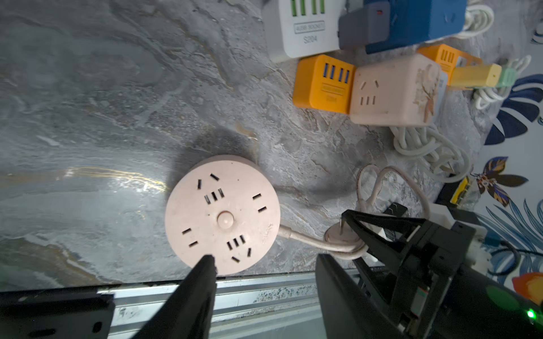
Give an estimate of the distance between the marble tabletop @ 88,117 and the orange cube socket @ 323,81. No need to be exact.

20cm

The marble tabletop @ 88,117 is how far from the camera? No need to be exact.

14cm

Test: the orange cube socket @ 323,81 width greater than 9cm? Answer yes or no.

no

